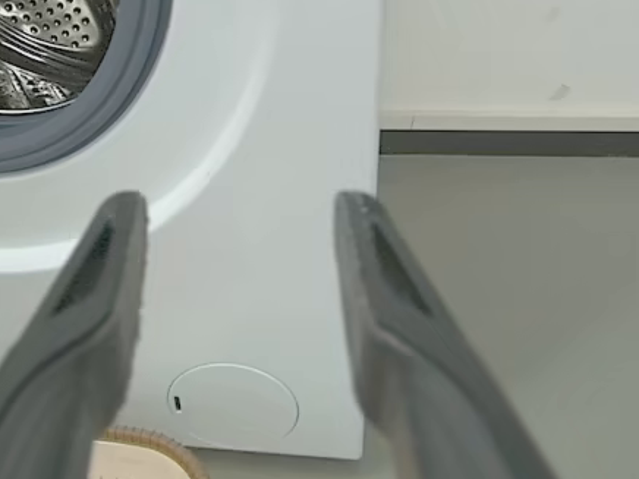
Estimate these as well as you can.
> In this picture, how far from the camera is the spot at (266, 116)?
About 47.2cm from the camera.
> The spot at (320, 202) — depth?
It's roughly 51.2cm from the lens.
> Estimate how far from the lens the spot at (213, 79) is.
47.7cm or so.
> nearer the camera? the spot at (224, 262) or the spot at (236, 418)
The spot at (224, 262), it seems.
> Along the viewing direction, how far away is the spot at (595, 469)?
Maybe 72.6cm.
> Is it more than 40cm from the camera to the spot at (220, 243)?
yes
